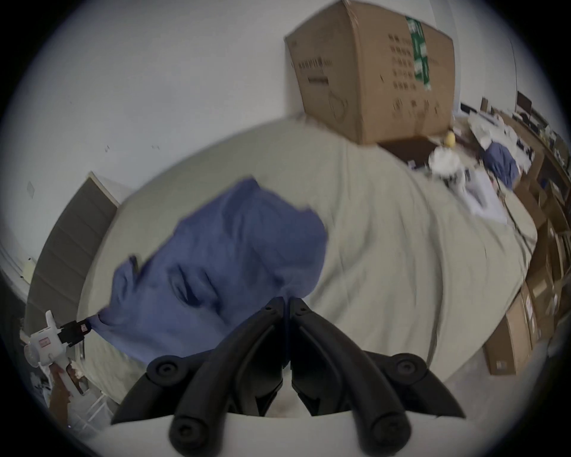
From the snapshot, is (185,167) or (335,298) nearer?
(335,298)

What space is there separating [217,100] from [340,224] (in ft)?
3.043

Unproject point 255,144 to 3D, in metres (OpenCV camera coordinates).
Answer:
(-0.123, -0.355, 0.650)

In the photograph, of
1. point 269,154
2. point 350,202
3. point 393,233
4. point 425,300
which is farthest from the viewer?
point 269,154

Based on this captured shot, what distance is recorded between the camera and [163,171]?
0.886 metres

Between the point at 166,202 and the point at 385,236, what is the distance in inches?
27.70

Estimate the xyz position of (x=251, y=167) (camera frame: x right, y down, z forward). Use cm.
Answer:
(-11.0, -20.1, 52.3)

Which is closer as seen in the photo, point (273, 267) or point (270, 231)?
point (273, 267)

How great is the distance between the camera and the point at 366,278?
0.764 ft

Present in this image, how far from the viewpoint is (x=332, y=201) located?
0.346m

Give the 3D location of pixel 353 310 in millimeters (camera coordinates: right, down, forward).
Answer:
(97, 115, 210)

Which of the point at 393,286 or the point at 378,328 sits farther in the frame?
the point at 393,286

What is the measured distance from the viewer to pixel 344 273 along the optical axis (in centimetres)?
24.7

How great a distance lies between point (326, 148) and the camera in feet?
1.638

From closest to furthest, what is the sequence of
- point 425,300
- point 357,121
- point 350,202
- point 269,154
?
point 425,300 → point 350,202 → point 357,121 → point 269,154

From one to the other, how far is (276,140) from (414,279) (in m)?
0.645

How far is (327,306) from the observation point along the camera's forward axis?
0.224 metres

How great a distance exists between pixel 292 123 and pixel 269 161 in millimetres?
377

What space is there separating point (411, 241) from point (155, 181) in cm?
117.5

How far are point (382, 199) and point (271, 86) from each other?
87.6cm

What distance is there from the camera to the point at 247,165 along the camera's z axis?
1.766 feet

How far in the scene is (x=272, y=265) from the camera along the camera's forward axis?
279mm
